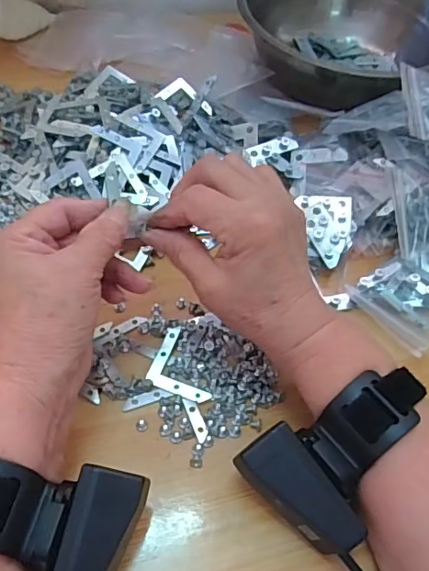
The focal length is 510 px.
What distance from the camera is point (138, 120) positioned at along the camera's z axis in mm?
419

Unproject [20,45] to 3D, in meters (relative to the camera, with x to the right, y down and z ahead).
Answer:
(-0.197, -0.244, 0.542)

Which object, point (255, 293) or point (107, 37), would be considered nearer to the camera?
point (255, 293)

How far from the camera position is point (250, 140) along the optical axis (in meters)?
0.452

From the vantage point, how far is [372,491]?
25.2cm

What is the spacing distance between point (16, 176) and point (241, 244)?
236mm

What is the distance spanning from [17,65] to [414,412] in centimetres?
49.0

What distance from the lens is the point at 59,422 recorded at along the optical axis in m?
0.251

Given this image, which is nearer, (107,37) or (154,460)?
(154,460)

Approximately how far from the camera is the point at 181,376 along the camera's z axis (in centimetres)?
32.2

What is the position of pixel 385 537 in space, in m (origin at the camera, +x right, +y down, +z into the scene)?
(0.085, 0.126, 0.248)

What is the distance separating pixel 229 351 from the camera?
1.103 ft

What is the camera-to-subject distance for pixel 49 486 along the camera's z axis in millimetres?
234

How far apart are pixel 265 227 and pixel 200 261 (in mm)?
43

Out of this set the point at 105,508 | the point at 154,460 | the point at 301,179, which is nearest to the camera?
the point at 105,508

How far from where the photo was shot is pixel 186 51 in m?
0.541

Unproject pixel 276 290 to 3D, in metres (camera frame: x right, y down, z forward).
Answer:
(0.032, 0.003, 0.267)

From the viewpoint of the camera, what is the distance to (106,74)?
0.487 meters

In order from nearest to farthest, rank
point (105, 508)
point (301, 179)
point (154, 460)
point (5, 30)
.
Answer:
point (105, 508)
point (154, 460)
point (301, 179)
point (5, 30)

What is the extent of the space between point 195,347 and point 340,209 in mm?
163

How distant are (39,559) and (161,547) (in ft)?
0.219

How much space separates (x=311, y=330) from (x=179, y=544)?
13.4 centimetres

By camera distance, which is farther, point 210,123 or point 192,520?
point 210,123
